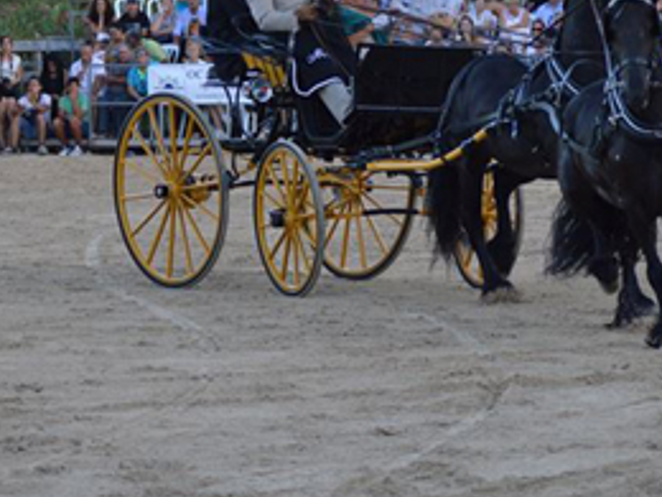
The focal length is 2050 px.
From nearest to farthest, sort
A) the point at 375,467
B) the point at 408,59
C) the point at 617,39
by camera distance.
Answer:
the point at 375,467 < the point at 617,39 < the point at 408,59

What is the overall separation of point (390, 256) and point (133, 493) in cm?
590

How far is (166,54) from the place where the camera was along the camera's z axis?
83.0ft

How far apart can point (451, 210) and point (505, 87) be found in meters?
0.79

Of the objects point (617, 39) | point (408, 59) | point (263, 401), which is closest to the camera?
point (263, 401)

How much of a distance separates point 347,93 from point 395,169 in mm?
674

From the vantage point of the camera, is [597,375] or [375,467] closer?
[375,467]

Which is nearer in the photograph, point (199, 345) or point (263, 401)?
point (263, 401)

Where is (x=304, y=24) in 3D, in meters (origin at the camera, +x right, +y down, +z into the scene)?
(-0.16, -1.29, 11.80)

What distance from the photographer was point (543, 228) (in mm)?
15525

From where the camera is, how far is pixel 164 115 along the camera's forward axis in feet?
42.0

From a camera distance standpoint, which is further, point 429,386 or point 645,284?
point 645,284

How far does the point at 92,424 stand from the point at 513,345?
2544 mm

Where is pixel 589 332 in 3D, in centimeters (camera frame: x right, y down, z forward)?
(127, 41, 1005)

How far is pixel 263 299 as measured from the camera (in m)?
11.7

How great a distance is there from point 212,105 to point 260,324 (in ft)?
46.2

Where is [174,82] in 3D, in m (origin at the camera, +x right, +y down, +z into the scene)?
(-1.89, -2.00, 24.84)

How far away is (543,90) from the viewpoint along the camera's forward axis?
34.6ft

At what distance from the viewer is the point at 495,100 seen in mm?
11122

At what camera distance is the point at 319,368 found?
9088mm

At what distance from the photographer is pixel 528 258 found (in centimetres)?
1360

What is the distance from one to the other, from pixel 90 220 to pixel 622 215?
7.67 meters

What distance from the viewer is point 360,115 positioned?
11793mm
